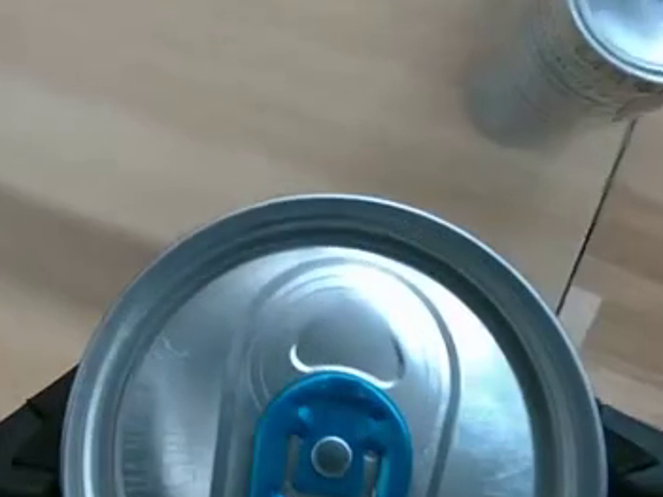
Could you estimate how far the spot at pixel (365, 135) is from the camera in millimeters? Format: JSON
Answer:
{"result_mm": 272}
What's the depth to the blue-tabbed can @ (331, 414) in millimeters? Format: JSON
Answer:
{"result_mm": 67}
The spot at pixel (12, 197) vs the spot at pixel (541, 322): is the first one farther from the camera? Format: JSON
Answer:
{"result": true}
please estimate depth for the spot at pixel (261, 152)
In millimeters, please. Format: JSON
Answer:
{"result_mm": 276}
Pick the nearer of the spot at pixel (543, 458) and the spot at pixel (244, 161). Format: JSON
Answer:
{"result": "spot at pixel (543, 458)"}
